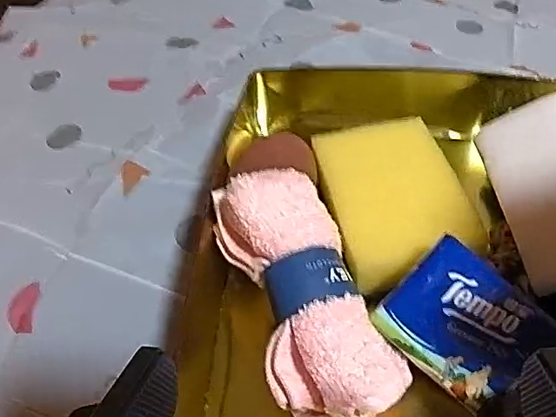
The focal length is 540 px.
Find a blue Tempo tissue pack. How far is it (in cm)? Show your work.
Position in the image: (465, 319)
Edge pixels: (426, 374), (508, 281)
Size in pixels = √((508 − 426)² + (374 − 281)²) = 124 px
Physical size ≈ 5.3 cm
Distance from the camera = focal length × physical size / size in pixels = 540 × 5.3 / 124 = 23.1 cm
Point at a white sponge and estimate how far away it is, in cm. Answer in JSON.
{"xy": [550, 190], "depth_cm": 24.8}
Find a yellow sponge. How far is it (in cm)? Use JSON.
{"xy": [394, 197], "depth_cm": 27.7}
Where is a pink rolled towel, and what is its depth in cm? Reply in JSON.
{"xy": [307, 293], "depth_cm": 22.2}
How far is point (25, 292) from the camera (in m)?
0.26
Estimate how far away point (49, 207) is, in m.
0.31
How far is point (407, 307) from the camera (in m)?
0.22
